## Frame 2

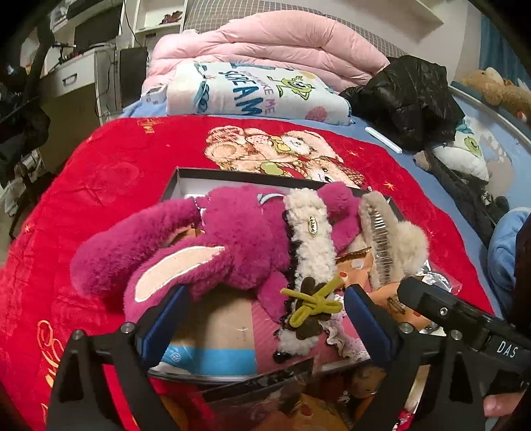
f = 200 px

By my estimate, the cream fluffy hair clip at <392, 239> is 184 millimeters from the camera.
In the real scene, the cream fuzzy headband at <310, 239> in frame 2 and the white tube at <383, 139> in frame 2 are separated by 719 millimeters, point to point.
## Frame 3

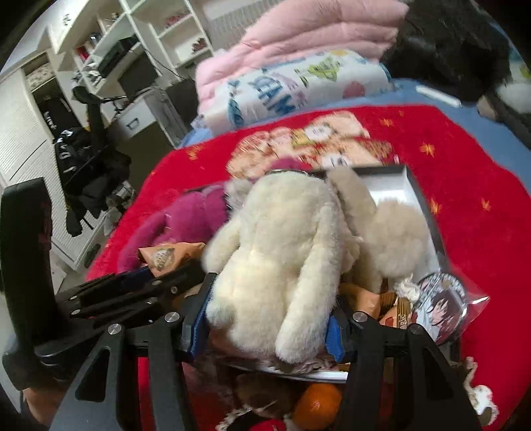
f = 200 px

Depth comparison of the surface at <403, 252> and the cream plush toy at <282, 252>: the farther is the surface at <403, 252>.
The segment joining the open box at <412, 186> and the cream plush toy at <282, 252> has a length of 190 millimeters.
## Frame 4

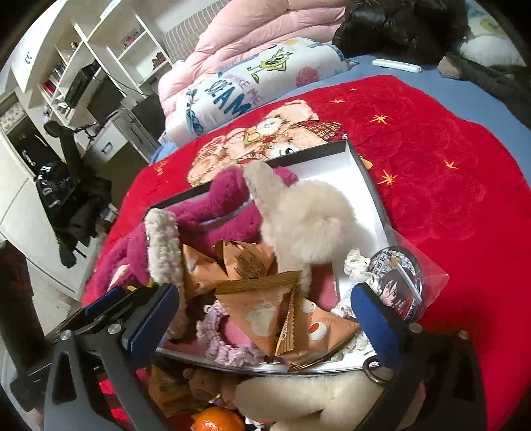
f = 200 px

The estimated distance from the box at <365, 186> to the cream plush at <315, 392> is 167 millimeters.
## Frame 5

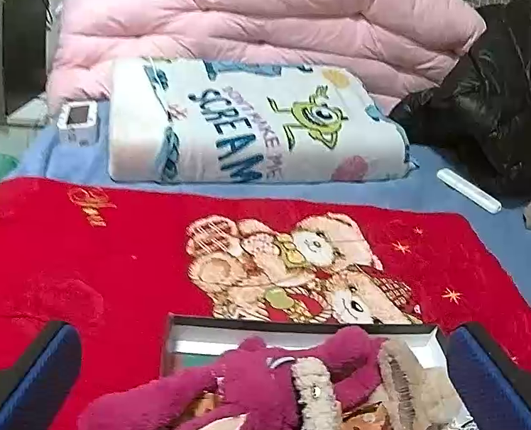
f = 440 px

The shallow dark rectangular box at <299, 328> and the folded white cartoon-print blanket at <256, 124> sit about 442 millimeters from each other.
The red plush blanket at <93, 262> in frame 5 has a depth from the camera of 522 millimeters.
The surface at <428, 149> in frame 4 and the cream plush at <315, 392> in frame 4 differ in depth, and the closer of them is the cream plush at <315, 392> in frame 4.
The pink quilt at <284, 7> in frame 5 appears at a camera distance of 1015 millimeters.
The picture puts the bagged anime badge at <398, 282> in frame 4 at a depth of 94 millimeters.
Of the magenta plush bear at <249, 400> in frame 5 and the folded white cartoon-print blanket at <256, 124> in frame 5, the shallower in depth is the magenta plush bear.
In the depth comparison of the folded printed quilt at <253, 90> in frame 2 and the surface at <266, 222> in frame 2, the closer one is the surface at <266, 222> in frame 2.
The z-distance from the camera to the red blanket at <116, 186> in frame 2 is 230 millimeters.
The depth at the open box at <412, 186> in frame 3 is 181 millimeters.
